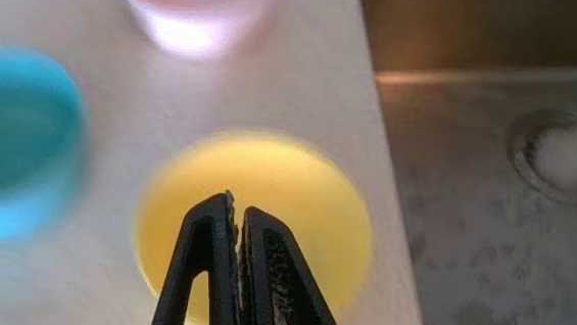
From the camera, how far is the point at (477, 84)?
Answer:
~75.1 centimeters
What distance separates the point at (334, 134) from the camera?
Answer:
~43.7 centimeters
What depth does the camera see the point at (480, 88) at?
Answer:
~74.6 centimeters
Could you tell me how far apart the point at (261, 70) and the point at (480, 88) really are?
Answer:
~35.1 centimeters
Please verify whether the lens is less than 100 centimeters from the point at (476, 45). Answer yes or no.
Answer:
yes
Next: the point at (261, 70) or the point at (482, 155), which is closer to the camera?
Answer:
the point at (261, 70)
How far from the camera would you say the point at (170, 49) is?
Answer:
~47.0 centimeters
